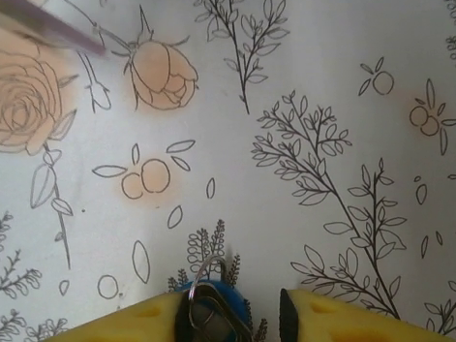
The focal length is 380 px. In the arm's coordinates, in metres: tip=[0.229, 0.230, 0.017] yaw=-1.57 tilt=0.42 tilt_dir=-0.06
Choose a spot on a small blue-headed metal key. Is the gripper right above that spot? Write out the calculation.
Small blue-headed metal key: at (214, 321)
Going straight down, the gripper lands at: (235, 301)
Gap right in the image ≈ -0.006 m
Gap up in the image ≈ -0.005 m
Image right, in the arm's axes = (cos(yaw), sin(yaw)) = (cos(-1.57), sin(-1.57)) = (0.001, -1.000)
Image up, in the arm's axes = (-sin(yaw), cos(yaw)) = (1.000, 0.001)
Move = gap right × image right + gap up × image up = -0.006 × (0.001, -1.000) + (-0.005) × (1.000, 0.001) = (-0.005, 0.006) m
Target = tip + move = (0.229, 0.230) + (-0.005, 0.006) = (0.224, 0.236) m
Distance to move = √((-0.005)² + 0.006²) = 0.008 m
Lined up (within 0.02 m)? 0.008 < 0.02, so yes
